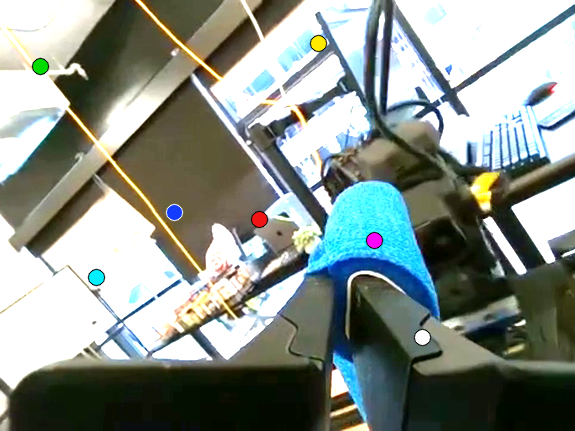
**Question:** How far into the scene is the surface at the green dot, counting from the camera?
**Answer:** The camera is 340 centimeters from the surface at the green dot.

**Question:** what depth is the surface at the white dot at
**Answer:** That's 6 centimeters.

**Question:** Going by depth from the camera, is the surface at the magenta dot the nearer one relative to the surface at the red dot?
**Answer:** Yes

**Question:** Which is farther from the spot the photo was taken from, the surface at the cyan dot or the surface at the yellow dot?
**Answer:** The surface at the cyan dot sits farther back.

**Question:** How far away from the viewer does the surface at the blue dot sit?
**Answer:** Depth: 375 centimeters.

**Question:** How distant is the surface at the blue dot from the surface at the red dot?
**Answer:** ~85 centimeters

